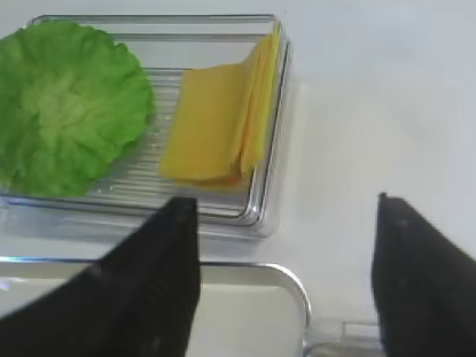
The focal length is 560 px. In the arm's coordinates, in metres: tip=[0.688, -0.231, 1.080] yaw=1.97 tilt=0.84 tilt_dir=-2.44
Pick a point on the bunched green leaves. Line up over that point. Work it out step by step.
Bunched green leaves: at (61, 106)
Going straight down, the gripper lands at: (411, 322)
Offset right in the image ~ -0.226 m
Offset up in the image ~ 0.144 m
Image right, in the arm's axes = (cos(yaw), sin(yaw)) = (cos(1.97), sin(1.97)) = (-0.389, 0.921)
Image up, in the arm's axes = (-sin(yaw), cos(yaw)) = (-0.921, -0.389)
Move = offset right * image right + offset up * image up = -0.226 * (-0.389, 0.921) + 0.144 * (-0.921, -0.389) = (-0.045, -0.264) m
Target = tip + move = (0.688, -0.231) + (-0.045, -0.264) = (0.643, -0.495) m
Length of the move = sqrt((-0.045)**2 + (-0.264)**2) = 0.268 m
Lined up before moving (within 0.02 m)? 0.268 >= 0.02, so no
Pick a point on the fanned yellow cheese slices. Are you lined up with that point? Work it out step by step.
Fanned yellow cheese slices: at (221, 113)
Going straight down, the gripper lands at: (411, 322)
Offset right in the image ~ -0.110 m
Offset up in the image ~ 0.131 m
Image right, in the arm's axes = (cos(yaw), sin(yaw)) = (cos(1.97), sin(1.97)) = (-0.389, 0.921)
Image up, in the arm's axes = (-sin(yaw), cos(yaw)) = (-0.921, -0.389)
Move = offset right * image right + offset up * image up = -0.110 * (-0.389, 0.921) + 0.131 * (-0.921, -0.389) = (-0.078, -0.152) m
Target = tip + move = (0.688, -0.231) + (-0.078, -0.152) = (0.610, -0.383) m
Length of the move = sqrt((-0.078)**2 + (-0.152)**2) = 0.171 m
Lined up (within 0.02 m)? 0.171 >= 0.02, so no
